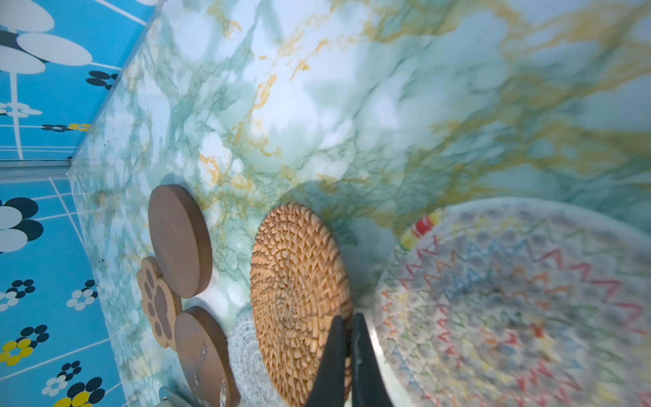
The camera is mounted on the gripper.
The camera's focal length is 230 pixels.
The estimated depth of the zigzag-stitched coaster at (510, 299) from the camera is 8.4 cm.
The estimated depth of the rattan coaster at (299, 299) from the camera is 11.8 cm.
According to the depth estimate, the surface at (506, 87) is 7.9 cm from the camera.
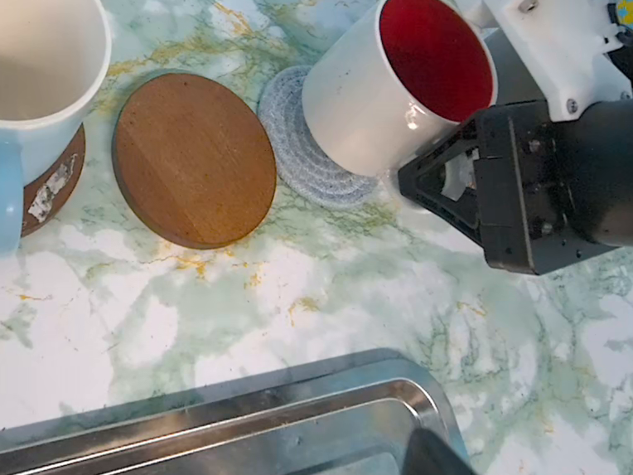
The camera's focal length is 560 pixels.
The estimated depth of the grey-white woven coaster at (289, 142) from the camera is 39.0 cm.
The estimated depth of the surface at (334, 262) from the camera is 39.0 cm.
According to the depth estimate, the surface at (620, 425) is 49.5 cm from the camera.
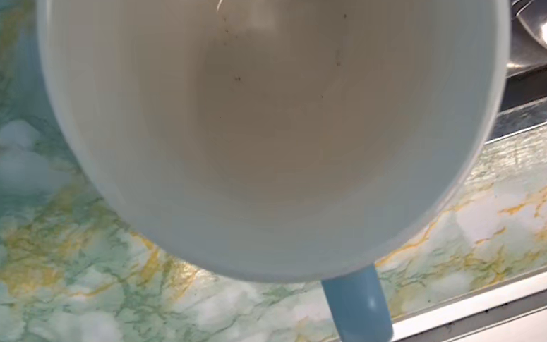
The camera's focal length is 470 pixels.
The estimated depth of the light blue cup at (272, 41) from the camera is 18.3 cm.
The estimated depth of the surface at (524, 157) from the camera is 19.8 cm.
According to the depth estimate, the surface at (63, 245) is 20.5 cm from the camera.
